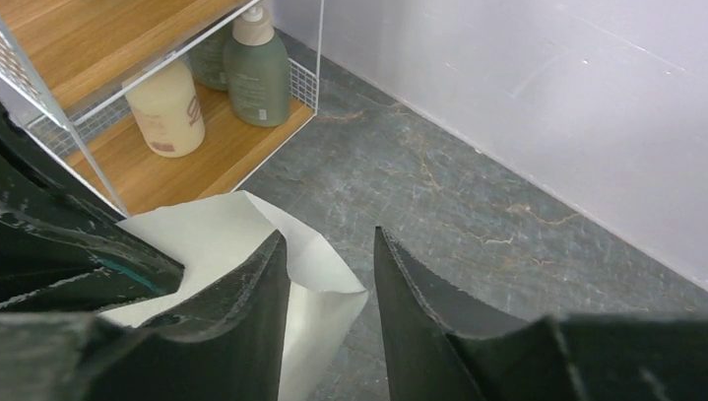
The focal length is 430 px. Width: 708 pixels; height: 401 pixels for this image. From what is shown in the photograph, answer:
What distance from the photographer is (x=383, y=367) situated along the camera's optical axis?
1.548 ft

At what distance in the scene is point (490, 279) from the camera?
54.3 cm

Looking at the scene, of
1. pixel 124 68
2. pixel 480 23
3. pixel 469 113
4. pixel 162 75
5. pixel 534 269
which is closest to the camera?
pixel 124 68

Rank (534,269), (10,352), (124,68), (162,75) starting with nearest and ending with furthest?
1. (10,352)
2. (124,68)
3. (162,75)
4. (534,269)

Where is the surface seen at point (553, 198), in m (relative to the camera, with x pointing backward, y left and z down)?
(-0.620, -0.287, -0.003)

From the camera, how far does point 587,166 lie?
0.563m

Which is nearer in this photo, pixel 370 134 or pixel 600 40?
pixel 600 40

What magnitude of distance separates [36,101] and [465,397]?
353 millimetres

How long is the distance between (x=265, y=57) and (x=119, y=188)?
0.246m

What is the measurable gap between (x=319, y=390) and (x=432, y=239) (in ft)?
0.757

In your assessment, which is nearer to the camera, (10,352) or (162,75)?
(10,352)

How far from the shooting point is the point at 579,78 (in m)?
0.491

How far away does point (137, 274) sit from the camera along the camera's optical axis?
14.7 centimetres

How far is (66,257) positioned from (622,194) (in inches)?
24.29

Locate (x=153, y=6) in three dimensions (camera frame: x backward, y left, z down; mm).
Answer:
(-346, 170, -164)

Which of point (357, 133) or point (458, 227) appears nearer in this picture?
point (458, 227)

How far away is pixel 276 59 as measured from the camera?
49.8 centimetres

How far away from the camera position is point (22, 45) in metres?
0.308

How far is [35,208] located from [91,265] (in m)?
0.034

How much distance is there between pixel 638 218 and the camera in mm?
570

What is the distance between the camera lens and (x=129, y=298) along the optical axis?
15.3cm

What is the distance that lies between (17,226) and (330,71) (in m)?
0.624

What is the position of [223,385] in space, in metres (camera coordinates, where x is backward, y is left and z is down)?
(-0.061, 0.019, 0.027)
